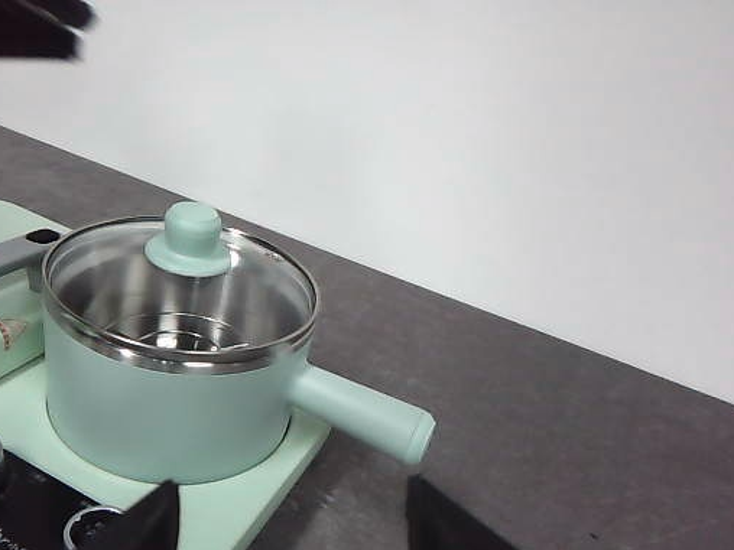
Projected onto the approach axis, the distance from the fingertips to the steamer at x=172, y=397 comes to 192 millimetres.
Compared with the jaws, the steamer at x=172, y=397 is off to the left.
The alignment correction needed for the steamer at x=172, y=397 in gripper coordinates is 61 millimetres left and 72 millimetres down.
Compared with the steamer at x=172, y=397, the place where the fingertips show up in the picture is lower.
